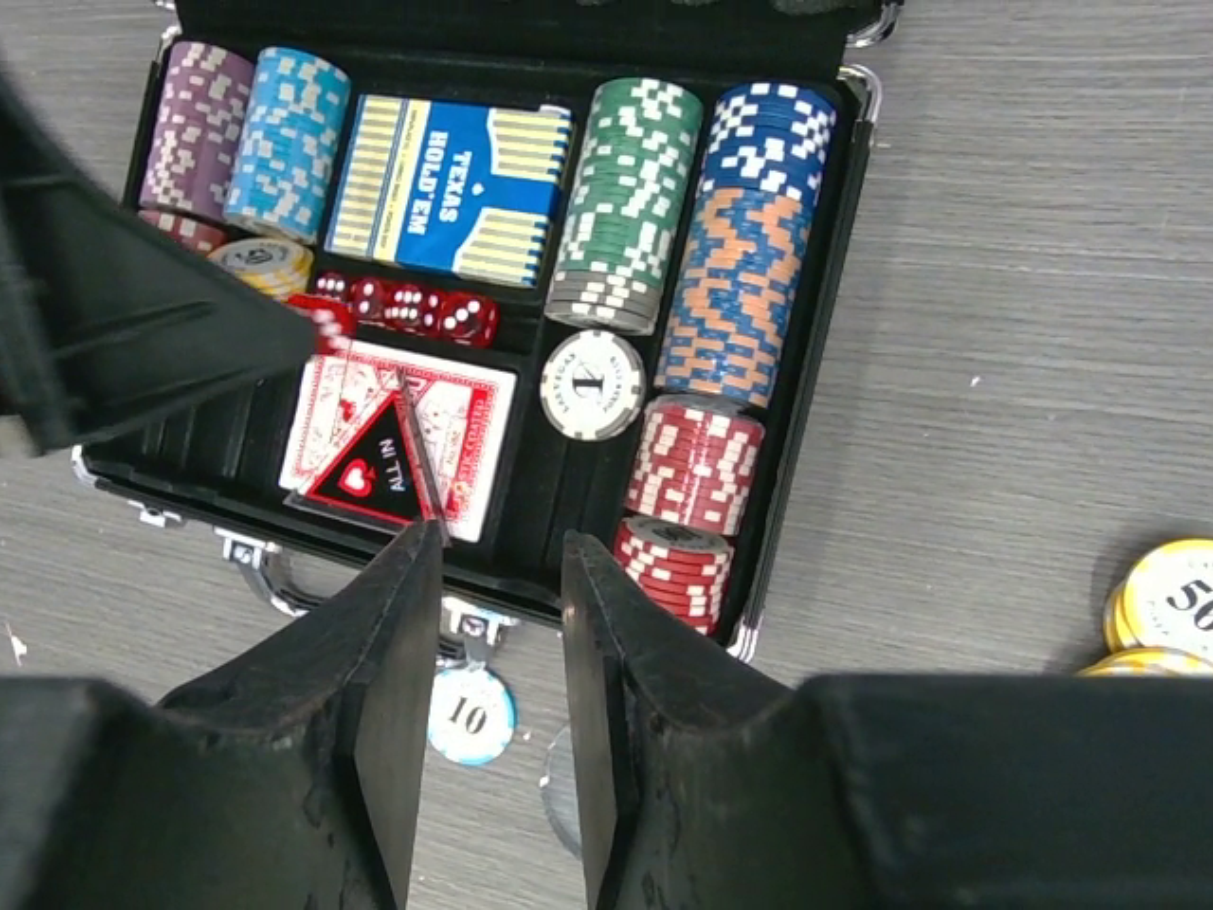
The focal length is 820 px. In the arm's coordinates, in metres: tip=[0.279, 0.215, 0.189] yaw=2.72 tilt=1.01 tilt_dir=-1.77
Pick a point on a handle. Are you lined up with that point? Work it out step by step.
Handle: pixel (470, 626)
Where the gripper would land, going straight down: (638, 540)
Offset right in the image ~ -0.064 m
Offset up in the image ~ -0.033 m
Image right, in the arm's axes = (cos(yaw), sin(yaw)) = (cos(2.72), sin(2.72)) = (-0.912, 0.409)
Image up, in the arm's axes = (-sin(yaw), cos(yaw)) = (-0.409, -0.912)
Move = offset right * image right + offset up * image up = -0.064 * (-0.912, 0.409) + (-0.033) * (-0.409, -0.912) = (0.072, 0.004) m
Target = tip + move = (0.279, 0.215) + (0.072, 0.004) = (0.351, 0.219) m
Length of the move = sqrt(0.072**2 + 0.004**2) = 0.072 m
Lined up (within 0.02 m)? 0.072 >= 0.02, so no
